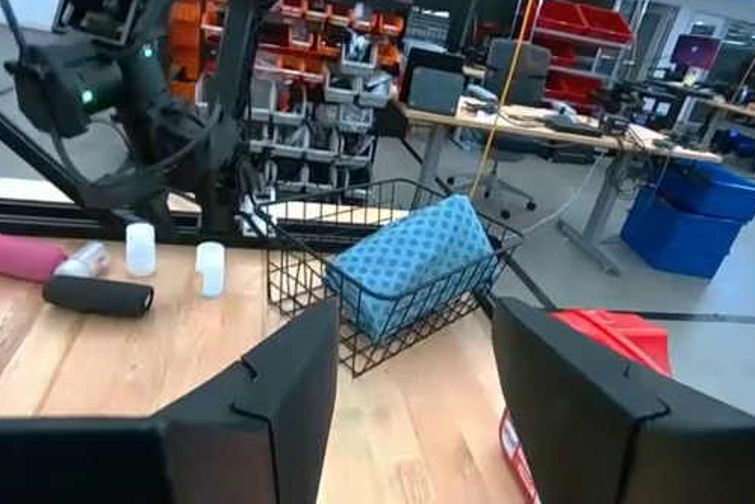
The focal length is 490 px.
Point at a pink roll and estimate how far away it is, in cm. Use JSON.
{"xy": [17, 256], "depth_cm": 55.6}
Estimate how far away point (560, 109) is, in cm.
283.2
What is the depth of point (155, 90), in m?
0.46
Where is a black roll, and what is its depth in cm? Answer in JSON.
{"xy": [100, 297], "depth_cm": 52.4}
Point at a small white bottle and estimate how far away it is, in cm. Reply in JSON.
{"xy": [138, 236], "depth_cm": 59.7}
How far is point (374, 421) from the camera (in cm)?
46.8
